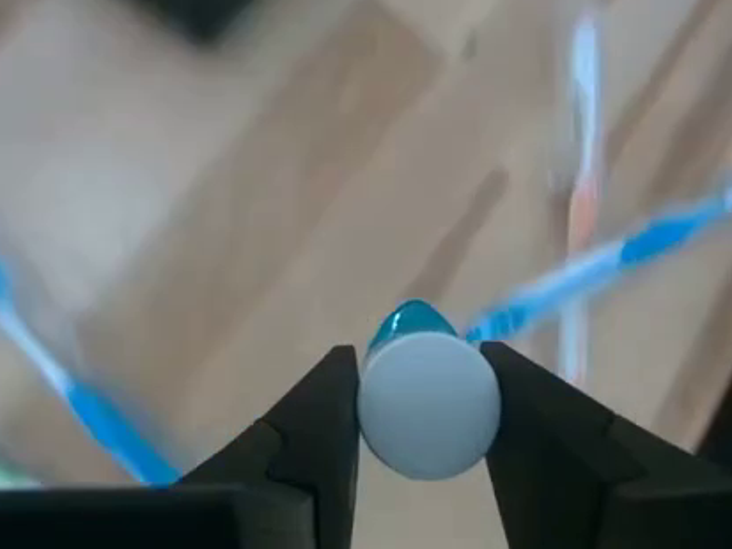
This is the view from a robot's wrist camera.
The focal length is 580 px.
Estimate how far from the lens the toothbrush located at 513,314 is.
Approx. 213 mm.
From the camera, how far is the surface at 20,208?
Approx. 201 mm.
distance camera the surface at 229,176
Approx. 218 mm.
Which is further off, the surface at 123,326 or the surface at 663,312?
The surface at 663,312.
